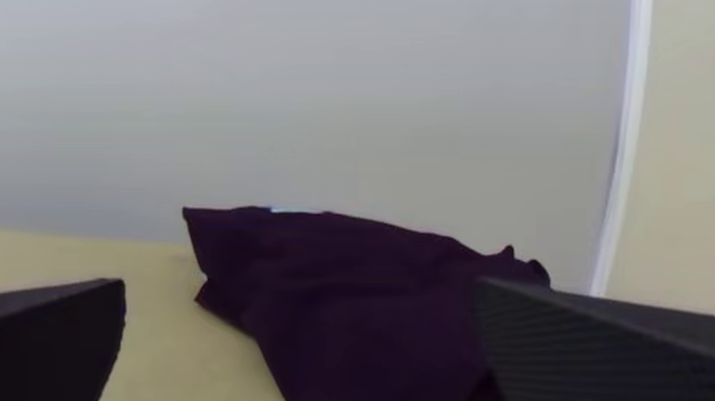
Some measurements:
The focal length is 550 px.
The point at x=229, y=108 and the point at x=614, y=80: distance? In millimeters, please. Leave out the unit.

522

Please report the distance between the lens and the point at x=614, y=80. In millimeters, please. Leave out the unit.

694

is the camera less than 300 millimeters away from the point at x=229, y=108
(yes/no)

no

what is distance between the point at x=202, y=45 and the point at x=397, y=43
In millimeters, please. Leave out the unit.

226

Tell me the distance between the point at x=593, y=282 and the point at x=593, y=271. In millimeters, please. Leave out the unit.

20

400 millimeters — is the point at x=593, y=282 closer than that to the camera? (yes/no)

no

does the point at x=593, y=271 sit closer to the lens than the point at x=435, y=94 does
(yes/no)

no

